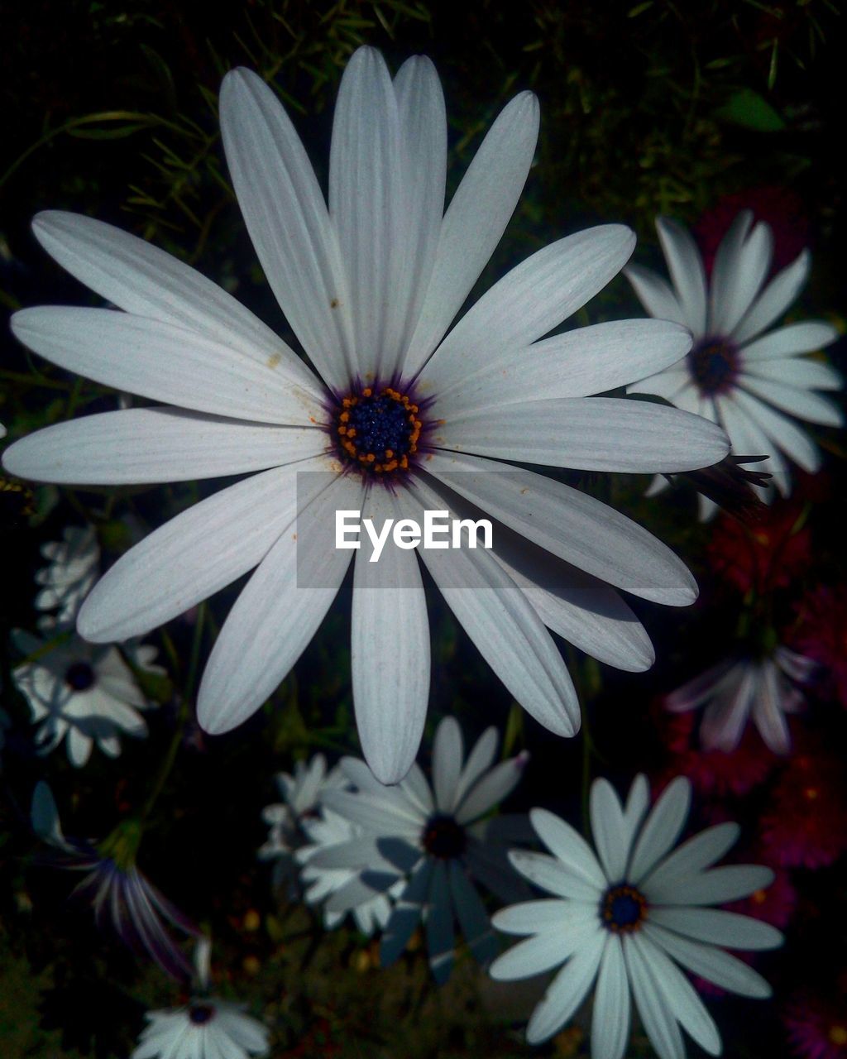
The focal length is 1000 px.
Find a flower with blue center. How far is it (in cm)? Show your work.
Location: (429, 846)
Opposite edges: (390, 963), (456, 721)
Apparent span = √((456 - 390)² + (963 - 721)²) = 251 px
Actual span ≈ 5.0 cm
Depth = focal length × actual span / apparent span = 1000 × 5.0 / 251 = 19.9 cm
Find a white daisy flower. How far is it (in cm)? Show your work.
Location: (741, 345)
Opposite edges: (667, 218), (790, 490)
Apparent span = √((790 - 667)² + (490 - 218)²) = 299 px
Actual span ≈ 5.8 cm
Depth = focal length × actual span / apparent span = 1000 × 5.8 / 299 = 19.4 cm
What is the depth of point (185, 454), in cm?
12.6
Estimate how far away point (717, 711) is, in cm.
20.1
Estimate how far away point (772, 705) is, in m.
0.199
